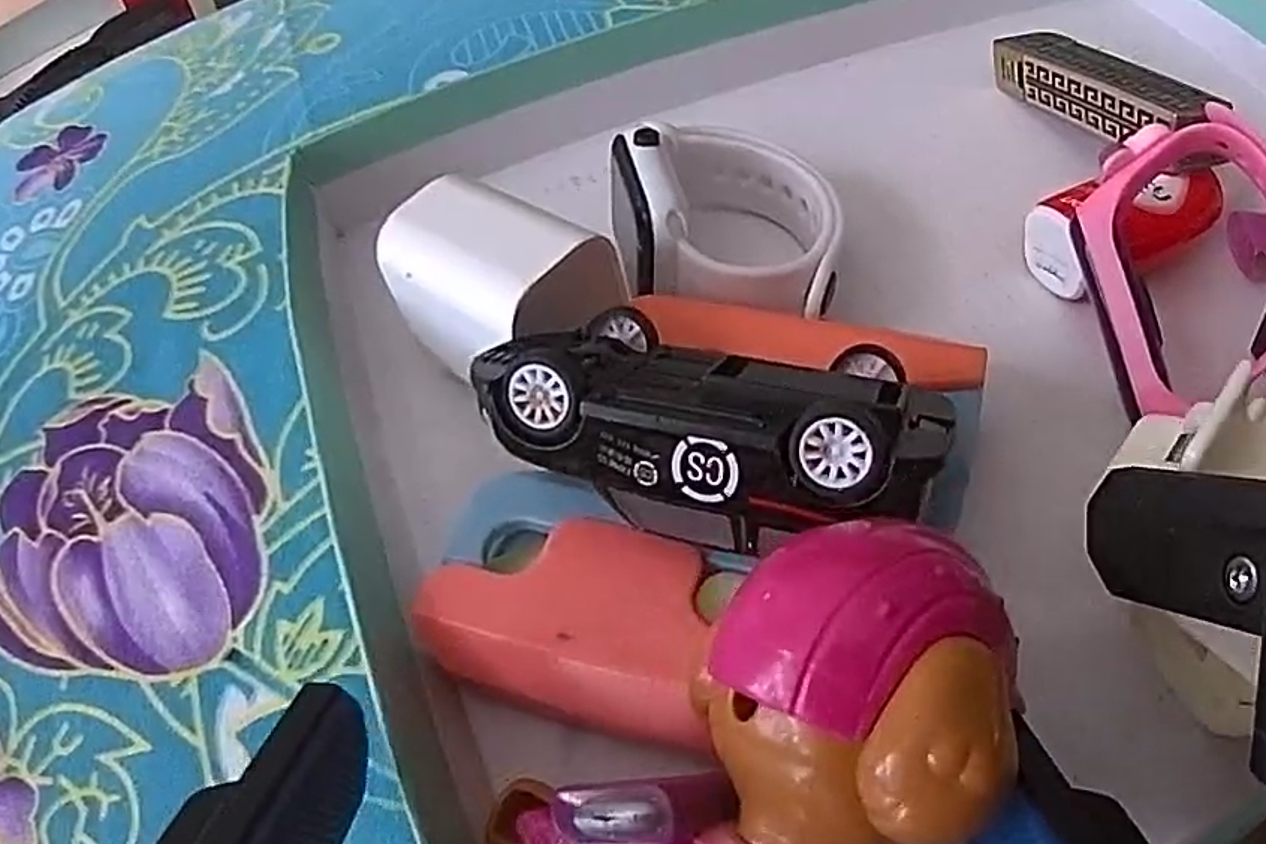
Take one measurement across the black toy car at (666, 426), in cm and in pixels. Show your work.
Physical size ~ 6.7 cm
Edge pixels: (476, 391), (932, 476)
Size in the image = sqrt((932 - 476)**2 + (476 - 391)**2) = 464 px
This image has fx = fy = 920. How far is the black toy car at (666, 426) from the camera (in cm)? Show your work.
Depth = focal length * physical size / size in the image = 920 * 6.7 / 464 = 13.3 cm
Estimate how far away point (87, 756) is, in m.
0.157
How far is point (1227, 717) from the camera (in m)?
0.119
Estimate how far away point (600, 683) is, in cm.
13.5
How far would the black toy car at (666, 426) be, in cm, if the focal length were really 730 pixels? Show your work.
Depth = focal length * physical size / size in the image = 730 * 6.7 / 464 = 10.5 cm
